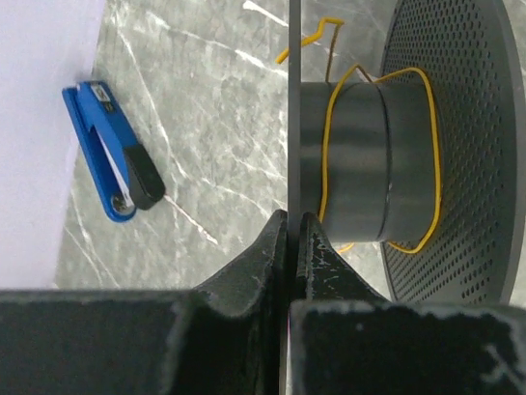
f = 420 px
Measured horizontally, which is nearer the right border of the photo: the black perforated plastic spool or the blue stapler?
The black perforated plastic spool.
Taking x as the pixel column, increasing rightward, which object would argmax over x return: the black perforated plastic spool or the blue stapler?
The black perforated plastic spool.
